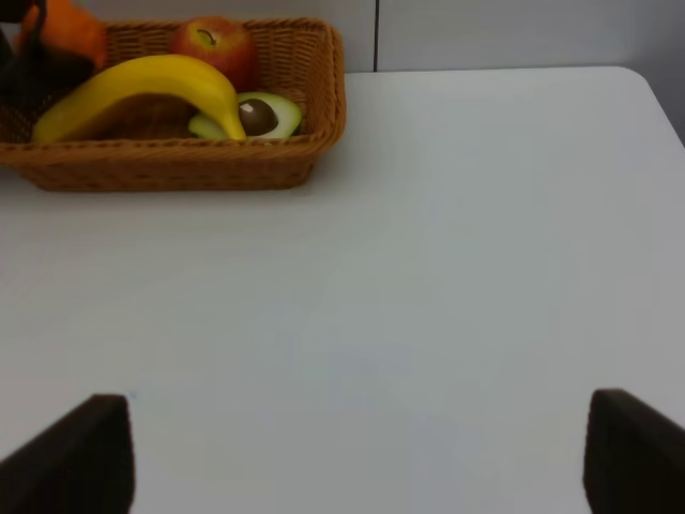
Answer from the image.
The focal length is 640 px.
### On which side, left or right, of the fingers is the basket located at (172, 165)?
Left.

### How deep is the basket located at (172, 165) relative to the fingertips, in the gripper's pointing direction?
14.4 in.

